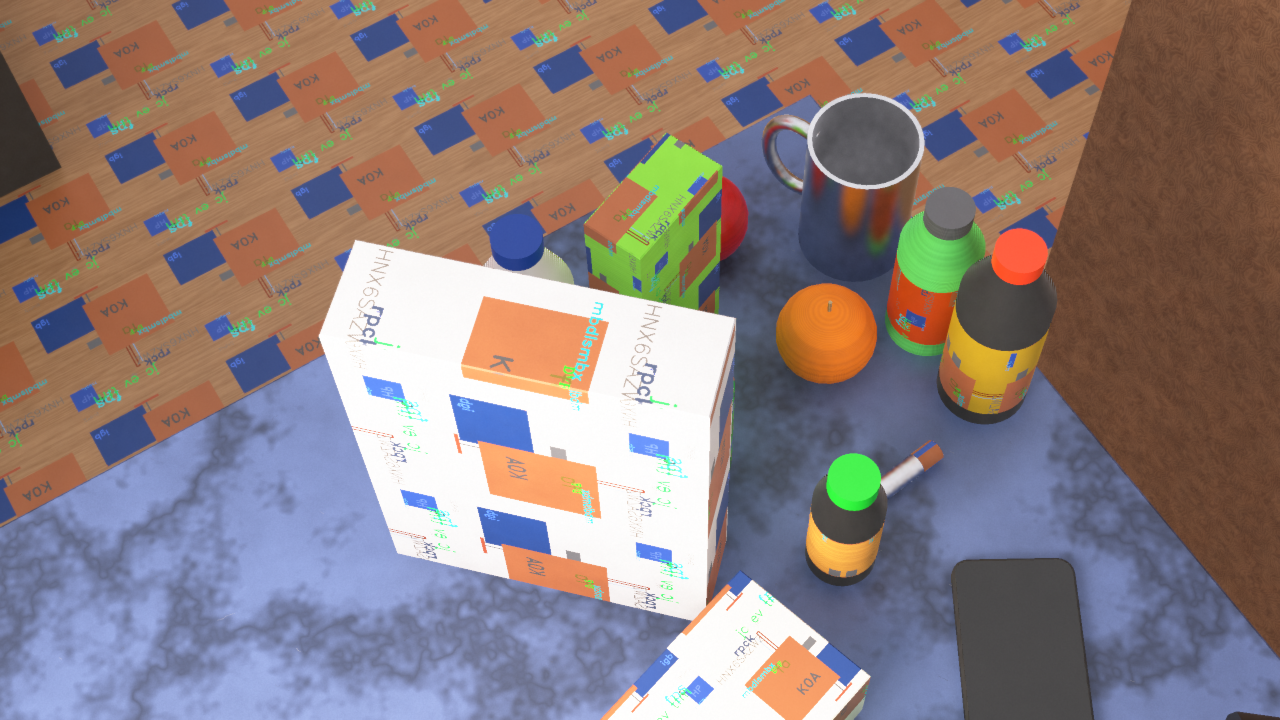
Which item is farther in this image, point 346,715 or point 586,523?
point 346,715

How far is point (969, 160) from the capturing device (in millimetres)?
2401

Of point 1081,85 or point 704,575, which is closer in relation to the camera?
point 704,575

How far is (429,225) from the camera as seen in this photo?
2.373 meters

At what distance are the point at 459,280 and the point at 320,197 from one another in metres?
1.518

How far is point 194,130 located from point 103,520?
4.482ft

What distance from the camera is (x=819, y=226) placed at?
1.203 metres

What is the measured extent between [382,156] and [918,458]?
55.15 inches

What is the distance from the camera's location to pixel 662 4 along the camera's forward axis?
253.5 centimetres

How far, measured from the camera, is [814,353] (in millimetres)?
1162

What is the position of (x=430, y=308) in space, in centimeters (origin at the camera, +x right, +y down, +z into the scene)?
(-10.4, -2.5, 91.7)

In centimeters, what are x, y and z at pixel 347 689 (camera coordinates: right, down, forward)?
(-17.6, 19.8, 111.6)

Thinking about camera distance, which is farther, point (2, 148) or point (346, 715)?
point (2, 148)

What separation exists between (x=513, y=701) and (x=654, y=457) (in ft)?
0.806

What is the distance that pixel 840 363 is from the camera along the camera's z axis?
1165 mm

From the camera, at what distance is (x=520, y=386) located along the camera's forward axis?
2.969 ft

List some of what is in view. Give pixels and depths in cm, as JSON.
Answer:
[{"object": "box", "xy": [539, 425], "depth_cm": 93.9}]

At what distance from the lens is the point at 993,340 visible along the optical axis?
109.6cm
